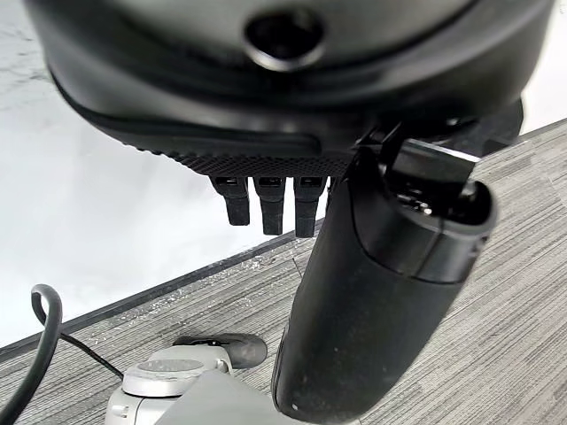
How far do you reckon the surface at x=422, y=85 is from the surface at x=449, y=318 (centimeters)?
75.9
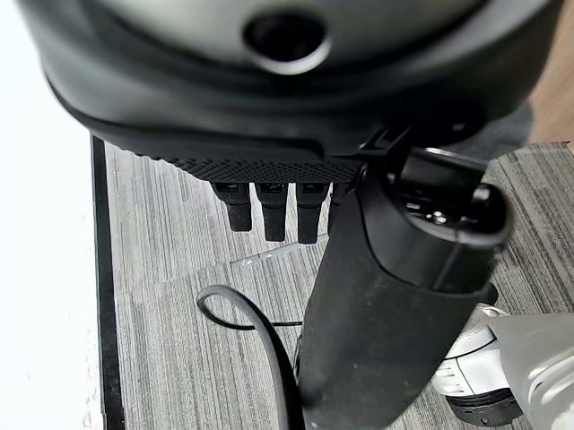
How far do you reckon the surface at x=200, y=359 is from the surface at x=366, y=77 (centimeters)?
70.4
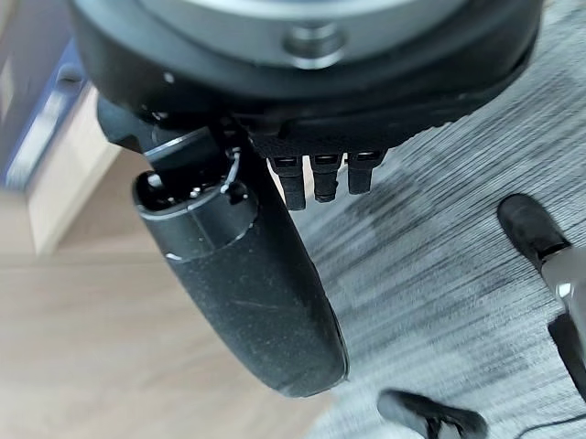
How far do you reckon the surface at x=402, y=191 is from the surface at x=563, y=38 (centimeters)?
36.6
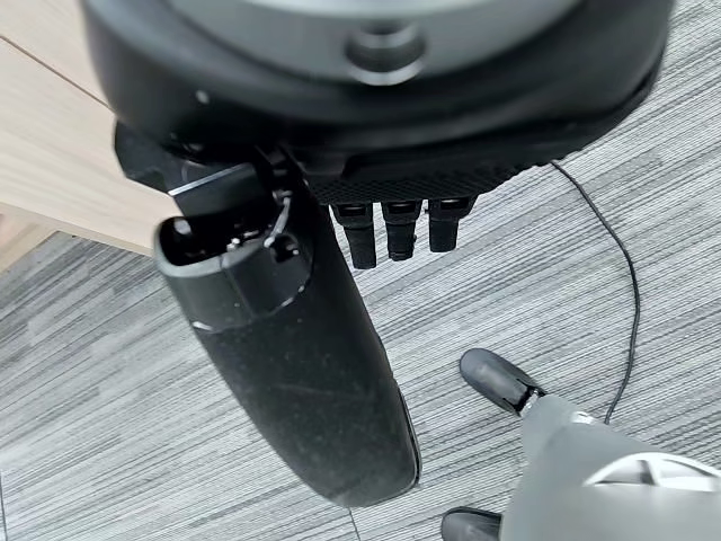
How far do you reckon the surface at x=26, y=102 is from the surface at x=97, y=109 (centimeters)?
15.6
